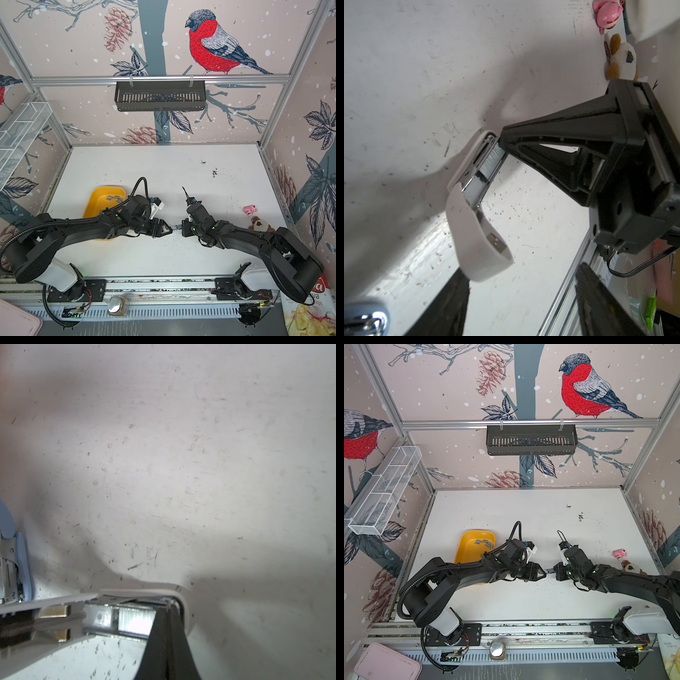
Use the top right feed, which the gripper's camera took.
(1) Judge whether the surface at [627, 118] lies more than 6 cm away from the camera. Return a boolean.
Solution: True
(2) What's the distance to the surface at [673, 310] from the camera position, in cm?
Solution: 87.9 cm.
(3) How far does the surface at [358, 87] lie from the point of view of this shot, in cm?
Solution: 10.1 cm.
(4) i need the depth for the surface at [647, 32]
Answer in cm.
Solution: 6.9 cm.
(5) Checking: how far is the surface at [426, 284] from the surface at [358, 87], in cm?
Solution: 11.5 cm.
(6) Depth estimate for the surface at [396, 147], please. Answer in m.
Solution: 0.113 m.
